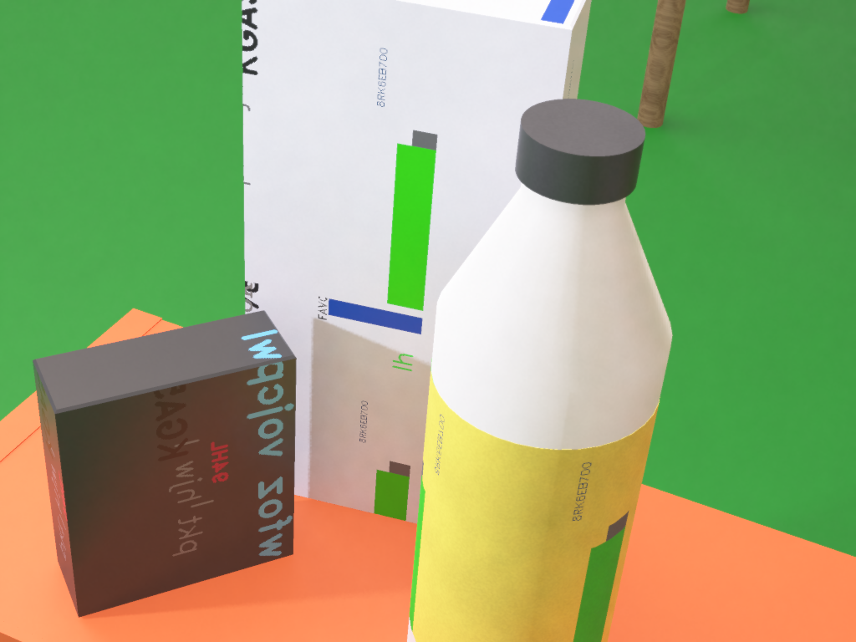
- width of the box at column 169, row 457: 7.7 cm
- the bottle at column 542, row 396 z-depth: 33.0 cm
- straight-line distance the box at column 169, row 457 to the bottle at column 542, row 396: 13.3 cm
